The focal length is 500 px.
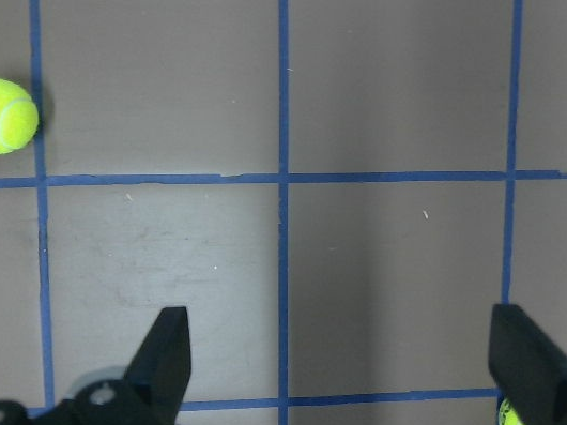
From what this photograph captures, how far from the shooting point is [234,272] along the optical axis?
20.45 inches

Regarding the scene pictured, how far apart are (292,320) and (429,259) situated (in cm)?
15.8

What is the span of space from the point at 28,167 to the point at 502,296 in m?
0.51

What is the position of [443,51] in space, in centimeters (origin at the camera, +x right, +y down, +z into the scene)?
(16.3, -16.4, 50.1)

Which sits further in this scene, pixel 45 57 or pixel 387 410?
pixel 387 410

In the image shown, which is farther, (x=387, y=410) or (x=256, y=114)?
(x=387, y=410)

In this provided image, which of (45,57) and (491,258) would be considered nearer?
(45,57)

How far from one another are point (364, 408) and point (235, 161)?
29.7cm

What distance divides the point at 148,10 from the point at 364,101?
9.06 inches

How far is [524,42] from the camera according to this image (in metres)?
0.50

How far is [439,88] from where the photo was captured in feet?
1.66

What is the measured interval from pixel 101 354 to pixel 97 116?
0.24 meters

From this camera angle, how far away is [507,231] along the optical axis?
52.6 cm

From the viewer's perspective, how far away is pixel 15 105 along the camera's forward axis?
1.455 ft

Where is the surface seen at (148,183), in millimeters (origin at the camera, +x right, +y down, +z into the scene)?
(-135, -29, 505)

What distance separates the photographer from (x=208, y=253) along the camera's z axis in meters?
0.52

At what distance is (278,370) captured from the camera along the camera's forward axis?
1.751 ft

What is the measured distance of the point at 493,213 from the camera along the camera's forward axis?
1.716 ft

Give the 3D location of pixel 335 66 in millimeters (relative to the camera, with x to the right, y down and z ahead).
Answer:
(52, -147, 498)

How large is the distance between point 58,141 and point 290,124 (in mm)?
228

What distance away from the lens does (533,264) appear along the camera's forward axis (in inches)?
20.93
